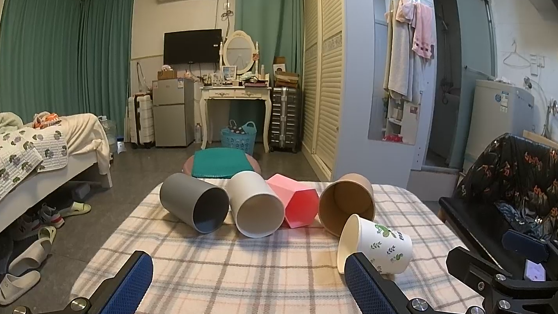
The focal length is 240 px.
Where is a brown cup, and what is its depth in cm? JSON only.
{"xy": [348, 196], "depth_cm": 34.5}
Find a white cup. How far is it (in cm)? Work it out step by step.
Position in the image: (257, 208)
Edges: (231, 211), (277, 196)
Size in pixels = √((277 − 231)² + (211 − 196)²) = 48 px
True size ≈ 6.5 cm
Distance from the camera = focal length × true size ÷ size in pixels = 240 × 6.5 ÷ 48 = 32.5 cm
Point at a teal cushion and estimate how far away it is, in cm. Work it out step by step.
Position in the image: (212, 163)
Edges: (193, 163), (249, 163)
Size in pixels = 249 − 193 = 56 px
True size ≈ 18.6 cm
Distance from the camera = focal length × true size ÷ size in pixels = 240 × 18.6 ÷ 56 = 79.7 cm
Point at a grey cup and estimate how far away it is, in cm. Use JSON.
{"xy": [177, 192], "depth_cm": 34.6}
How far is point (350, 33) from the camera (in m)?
1.123
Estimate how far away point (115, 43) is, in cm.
261.1
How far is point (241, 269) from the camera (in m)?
0.281
